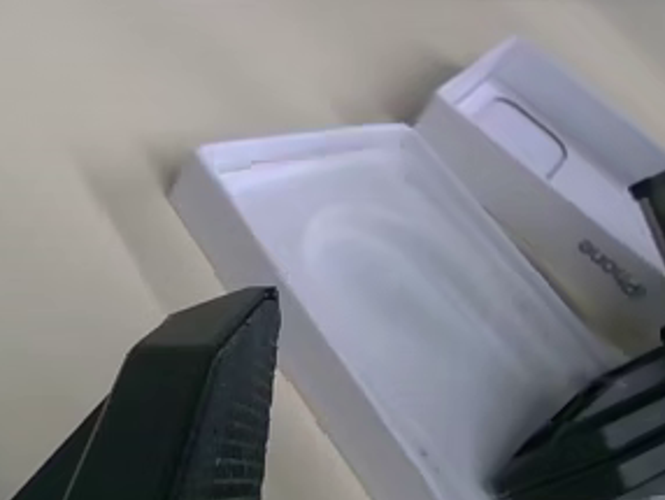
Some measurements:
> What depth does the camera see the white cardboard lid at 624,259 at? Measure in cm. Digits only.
32.7
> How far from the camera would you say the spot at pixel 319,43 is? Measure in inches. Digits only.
14.6
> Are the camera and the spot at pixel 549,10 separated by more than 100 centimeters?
no
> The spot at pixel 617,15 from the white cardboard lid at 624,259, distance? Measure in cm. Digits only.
33.7
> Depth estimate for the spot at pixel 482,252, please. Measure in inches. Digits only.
12.3
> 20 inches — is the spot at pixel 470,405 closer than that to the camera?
yes
